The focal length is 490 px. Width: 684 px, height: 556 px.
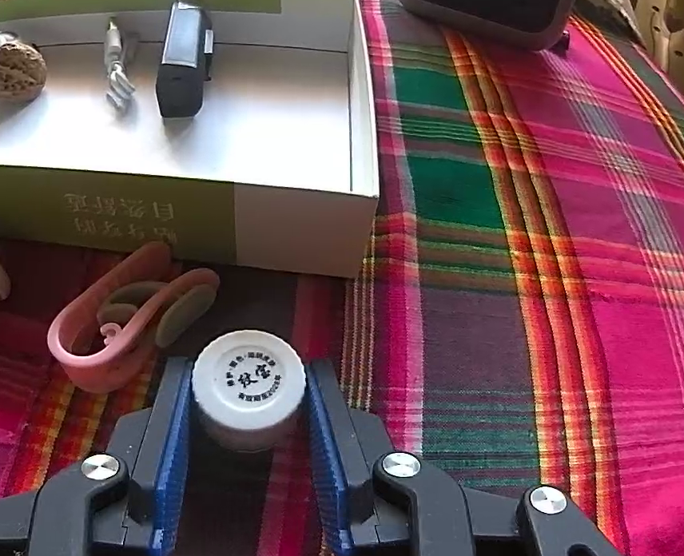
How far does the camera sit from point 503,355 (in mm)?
147

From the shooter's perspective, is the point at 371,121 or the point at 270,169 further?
the point at 270,169

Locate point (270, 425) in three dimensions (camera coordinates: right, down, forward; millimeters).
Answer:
(-15, 33, 105)

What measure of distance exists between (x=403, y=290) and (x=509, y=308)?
0.037 metres

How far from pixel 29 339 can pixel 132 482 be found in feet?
0.258

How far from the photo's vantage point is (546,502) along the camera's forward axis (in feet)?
0.240

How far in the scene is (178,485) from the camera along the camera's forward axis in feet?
0.282

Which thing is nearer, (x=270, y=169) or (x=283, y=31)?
(x=270, y=169)

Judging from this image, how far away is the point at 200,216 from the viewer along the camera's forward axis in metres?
0.130

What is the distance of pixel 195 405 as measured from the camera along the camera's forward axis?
0.357ft

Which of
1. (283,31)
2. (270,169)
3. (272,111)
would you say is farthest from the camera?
(283,31)

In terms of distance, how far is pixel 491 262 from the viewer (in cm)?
16.8

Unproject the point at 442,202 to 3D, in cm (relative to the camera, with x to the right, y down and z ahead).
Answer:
(3.8, -2.7, 18.1)

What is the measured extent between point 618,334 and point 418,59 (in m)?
0.174

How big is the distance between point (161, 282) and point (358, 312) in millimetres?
59

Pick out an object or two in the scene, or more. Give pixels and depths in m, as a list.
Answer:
- small white jar [248, 401]: 0.108 m

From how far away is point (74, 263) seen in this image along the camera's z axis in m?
0.142

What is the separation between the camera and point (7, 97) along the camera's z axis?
6.96 inches
